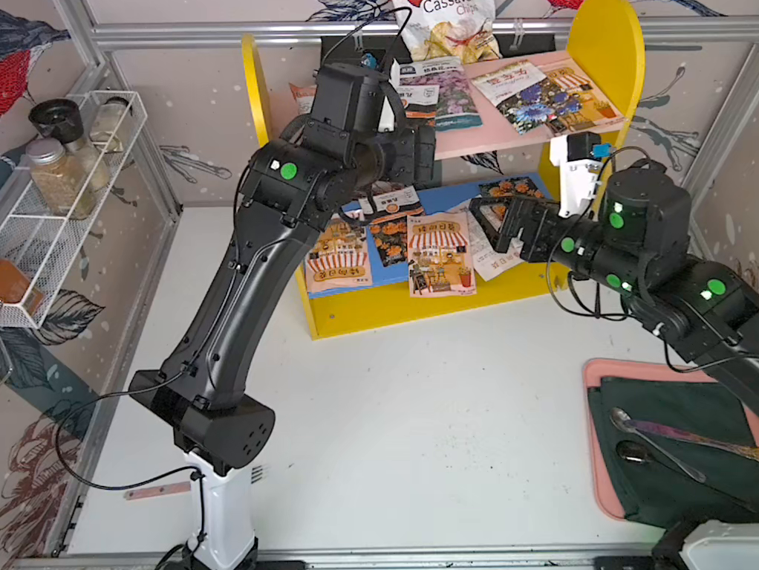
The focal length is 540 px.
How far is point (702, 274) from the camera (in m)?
0.489
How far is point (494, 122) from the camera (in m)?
0.779
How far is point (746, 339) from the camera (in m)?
0.452
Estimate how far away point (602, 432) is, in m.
0.883
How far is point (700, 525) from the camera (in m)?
0.663
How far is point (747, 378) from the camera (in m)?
0.448
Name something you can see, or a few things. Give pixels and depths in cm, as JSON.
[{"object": "small metal spoon", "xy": [696, 477], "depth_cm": 83.8}, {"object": "colourful handled spoon", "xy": [621, 418], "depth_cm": 89.2}]
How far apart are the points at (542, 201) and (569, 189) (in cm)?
3.4
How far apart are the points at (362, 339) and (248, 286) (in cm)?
56.2
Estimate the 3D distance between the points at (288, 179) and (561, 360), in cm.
69.1
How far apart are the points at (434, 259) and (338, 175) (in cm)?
47.0
